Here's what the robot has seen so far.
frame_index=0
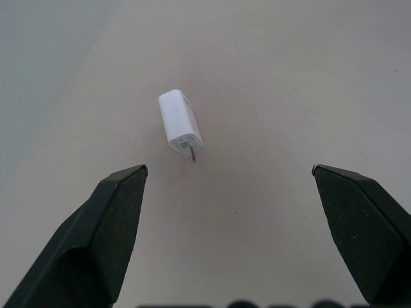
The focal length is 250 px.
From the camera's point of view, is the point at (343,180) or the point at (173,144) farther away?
The point at (173,144).
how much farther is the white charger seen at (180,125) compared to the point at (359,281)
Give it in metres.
0.109 m.
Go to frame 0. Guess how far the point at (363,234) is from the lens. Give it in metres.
0.071 m.
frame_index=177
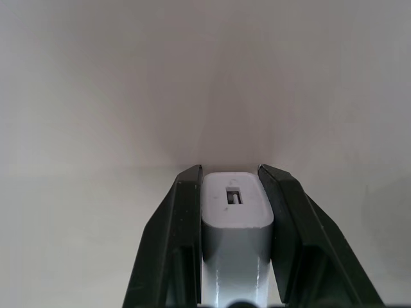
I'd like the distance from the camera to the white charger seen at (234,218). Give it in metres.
0.076 m.
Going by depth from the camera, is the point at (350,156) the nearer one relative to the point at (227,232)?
No.
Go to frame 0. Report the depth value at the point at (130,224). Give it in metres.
0.080 m.
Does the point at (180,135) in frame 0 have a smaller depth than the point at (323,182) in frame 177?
No.
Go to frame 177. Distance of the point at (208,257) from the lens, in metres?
0.076 m.
